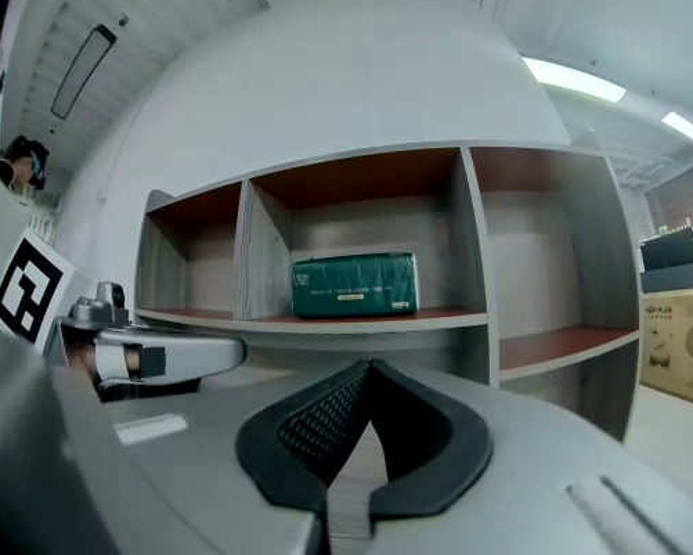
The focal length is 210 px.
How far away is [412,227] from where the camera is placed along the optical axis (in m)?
0.344

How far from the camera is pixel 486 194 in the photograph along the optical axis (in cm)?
30.5

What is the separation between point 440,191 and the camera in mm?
322

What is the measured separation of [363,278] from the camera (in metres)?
0.252

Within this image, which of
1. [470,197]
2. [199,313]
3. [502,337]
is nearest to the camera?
[470,197]

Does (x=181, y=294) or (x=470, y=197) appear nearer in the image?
(x=470, y=197)

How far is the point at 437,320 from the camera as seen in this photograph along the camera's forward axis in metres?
0.201

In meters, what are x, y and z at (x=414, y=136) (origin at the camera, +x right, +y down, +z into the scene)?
(0.131, -0.286, 0.352)

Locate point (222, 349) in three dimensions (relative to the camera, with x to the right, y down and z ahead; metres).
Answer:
(-0.086, 0.050, 0.134)

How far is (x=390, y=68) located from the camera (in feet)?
1.253

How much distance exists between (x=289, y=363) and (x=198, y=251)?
1.142 feet

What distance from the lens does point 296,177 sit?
0.949 feet

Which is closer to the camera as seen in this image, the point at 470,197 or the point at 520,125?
the point at 470,197

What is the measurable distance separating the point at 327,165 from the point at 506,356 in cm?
34.6

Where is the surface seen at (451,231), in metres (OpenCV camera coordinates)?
(0.169, -0.073, 0.304)

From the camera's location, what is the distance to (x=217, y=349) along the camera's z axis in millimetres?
132

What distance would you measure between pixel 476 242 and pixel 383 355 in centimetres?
22.4

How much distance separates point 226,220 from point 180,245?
155mm

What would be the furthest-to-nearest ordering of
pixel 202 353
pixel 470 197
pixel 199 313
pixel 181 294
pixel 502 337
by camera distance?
pixel 181 294 → pixel 199 313 → pixel 502 337 → pixel 470 197 → pixel 202 353

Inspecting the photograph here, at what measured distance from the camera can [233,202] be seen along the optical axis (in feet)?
1.148

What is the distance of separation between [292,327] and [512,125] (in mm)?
568

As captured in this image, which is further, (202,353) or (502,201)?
(502,201)

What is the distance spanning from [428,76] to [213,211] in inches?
22.96
